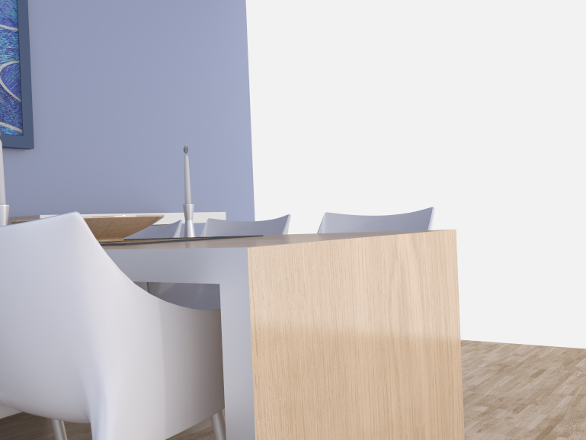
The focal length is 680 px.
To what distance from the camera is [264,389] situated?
123 cm

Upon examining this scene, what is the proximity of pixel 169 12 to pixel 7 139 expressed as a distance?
1.57 m

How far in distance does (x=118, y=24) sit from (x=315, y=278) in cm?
313

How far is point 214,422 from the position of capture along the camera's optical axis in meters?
1.38

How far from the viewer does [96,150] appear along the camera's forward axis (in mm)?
3844

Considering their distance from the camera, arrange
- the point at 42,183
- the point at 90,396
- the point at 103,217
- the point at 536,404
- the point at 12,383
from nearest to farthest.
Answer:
the point at 90,396 → the point at 12,383 → the point at 103,217 → the point at 536,404 → the point at 42,183

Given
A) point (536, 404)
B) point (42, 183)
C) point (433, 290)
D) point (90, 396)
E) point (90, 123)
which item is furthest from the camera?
point (90, 123)

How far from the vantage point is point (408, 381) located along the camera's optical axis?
1.73 m

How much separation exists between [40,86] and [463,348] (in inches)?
108

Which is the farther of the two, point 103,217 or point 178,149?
point 178,149

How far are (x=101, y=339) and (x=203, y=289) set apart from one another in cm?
170

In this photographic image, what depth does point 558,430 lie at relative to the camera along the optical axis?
238 centimetres

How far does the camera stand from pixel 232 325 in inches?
48.3

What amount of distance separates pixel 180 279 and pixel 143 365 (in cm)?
18

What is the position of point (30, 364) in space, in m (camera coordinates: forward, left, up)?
(1.17, 0.46, -0.25)

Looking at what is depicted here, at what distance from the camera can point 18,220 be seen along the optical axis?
2038mm

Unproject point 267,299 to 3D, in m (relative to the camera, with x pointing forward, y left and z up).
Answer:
(1.25, 0.05, -0.15)

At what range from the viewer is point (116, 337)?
3.78ft

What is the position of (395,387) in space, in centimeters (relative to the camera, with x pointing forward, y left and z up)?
(166, -25, -41)

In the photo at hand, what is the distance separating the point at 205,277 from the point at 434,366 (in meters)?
0.87

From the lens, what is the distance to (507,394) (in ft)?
9.43

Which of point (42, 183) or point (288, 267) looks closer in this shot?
point (288, 267)

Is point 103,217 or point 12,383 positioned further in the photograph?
point 103,217
